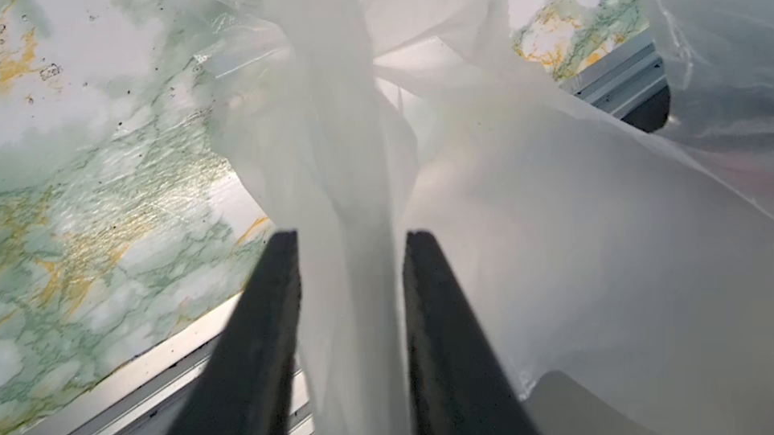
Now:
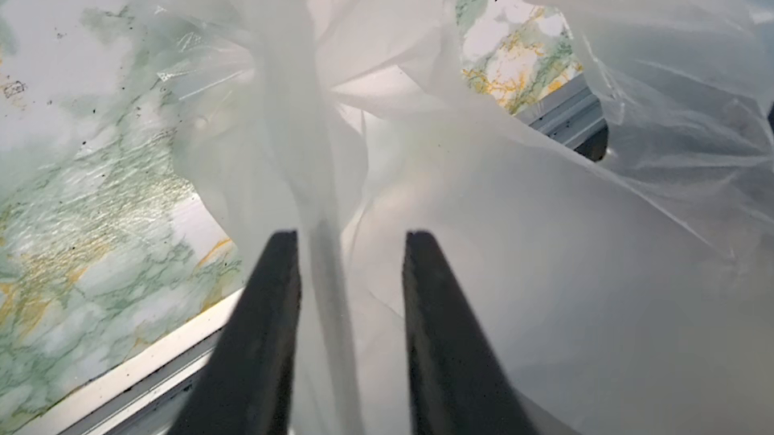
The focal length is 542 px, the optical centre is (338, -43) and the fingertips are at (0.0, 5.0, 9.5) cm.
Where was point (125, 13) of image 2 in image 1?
out of view
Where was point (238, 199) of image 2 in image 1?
[277, 177]
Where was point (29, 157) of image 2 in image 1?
[67, 138]
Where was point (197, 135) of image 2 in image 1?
[232, 114]
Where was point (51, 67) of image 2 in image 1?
[85, 49]
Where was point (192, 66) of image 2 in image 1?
[227, 46]
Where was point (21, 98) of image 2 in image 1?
[57, 80]
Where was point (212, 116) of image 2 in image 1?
[247, 94]
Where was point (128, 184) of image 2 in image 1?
[165, 164]
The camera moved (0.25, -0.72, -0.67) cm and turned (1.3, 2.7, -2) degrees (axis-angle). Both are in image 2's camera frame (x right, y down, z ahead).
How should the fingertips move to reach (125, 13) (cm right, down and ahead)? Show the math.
In image 1: out of view, so can't triangulate
Depth by eye ≈ 30.1 cm
Right of the camera ≈ -11.9 cm
Down from the camera ≈ 2.9 cm
Offset = (right, down, depth) - fingertips = (-11.9, 2.9, 30.1) - (0.0, 5.0, 9.5) = (-11.9, -2.1, 20.6) cm
Is that point where the fingertips would close? no
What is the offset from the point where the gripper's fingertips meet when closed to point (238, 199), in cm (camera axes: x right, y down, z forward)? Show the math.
In image 1: (277, 177)
Lens distortion: small
Corrected for the turn = (277, 177) rotated by (-1.3, -2.7, 2) degrees = (242, 190)
Parallax in y = 190 - 199 = -9 px, too small to triangulate
Depth by eye ≈ 31.6 cm
Right of the camera ≈ -5.9 cm
Down from the camera ≈ 13.3 cm
Offset = (right, down, depth) - fingertips = (-5.9, 13.3, 31.6) - (0.0, 5.0, 9.5) = (-5.9, 8.3, 22.1) cm
Is that point where the fingertips would close? no
